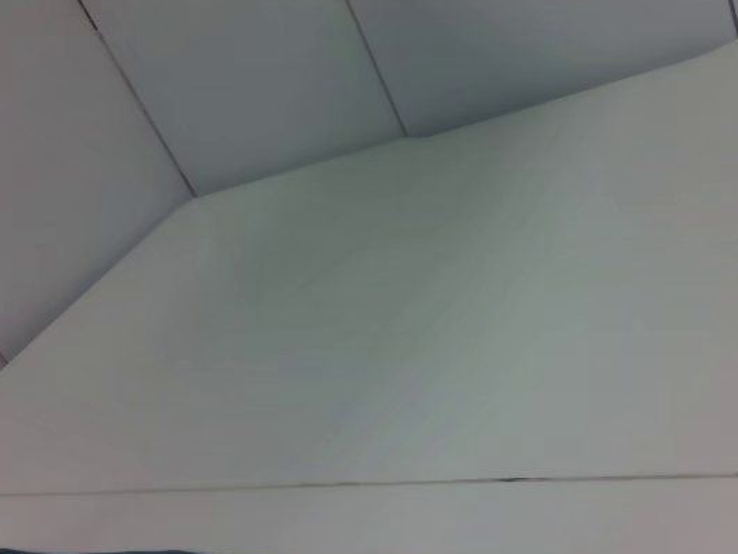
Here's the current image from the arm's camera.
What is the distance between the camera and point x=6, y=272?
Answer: 1049 mm
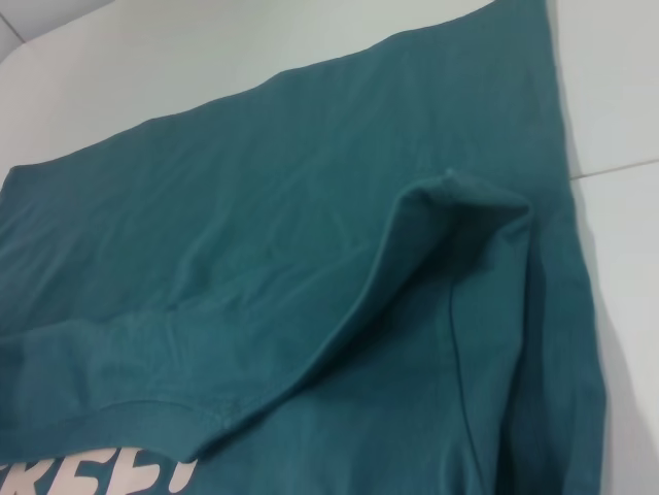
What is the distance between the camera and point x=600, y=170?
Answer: 313 mm
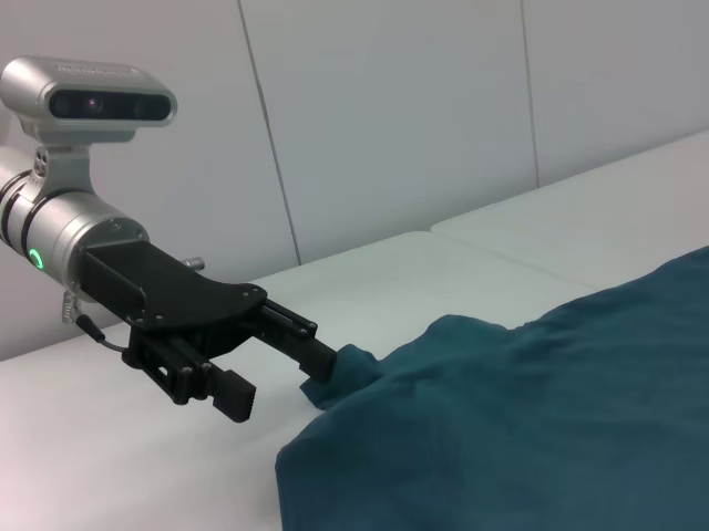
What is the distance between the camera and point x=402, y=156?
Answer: 936 mm
